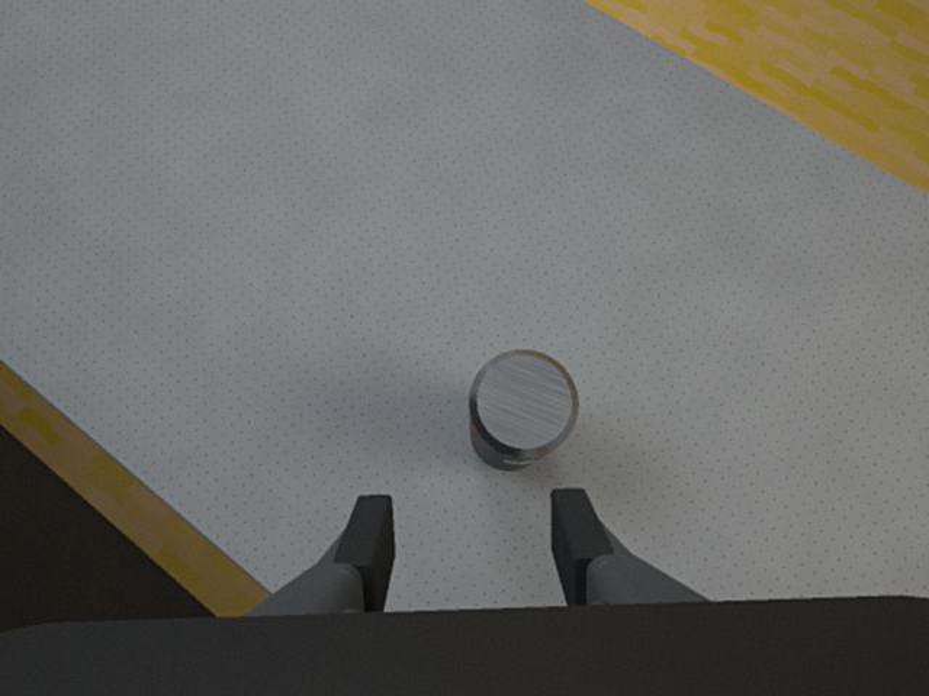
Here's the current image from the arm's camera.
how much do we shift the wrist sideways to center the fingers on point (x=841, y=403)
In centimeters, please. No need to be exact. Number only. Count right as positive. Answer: +26
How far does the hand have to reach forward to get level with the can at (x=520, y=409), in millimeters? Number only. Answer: 132
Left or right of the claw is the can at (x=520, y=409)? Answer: right
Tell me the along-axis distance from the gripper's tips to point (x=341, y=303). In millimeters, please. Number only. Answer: 298
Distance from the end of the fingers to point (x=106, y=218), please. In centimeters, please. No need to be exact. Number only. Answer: 44
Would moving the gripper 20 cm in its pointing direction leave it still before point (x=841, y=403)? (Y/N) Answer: Y
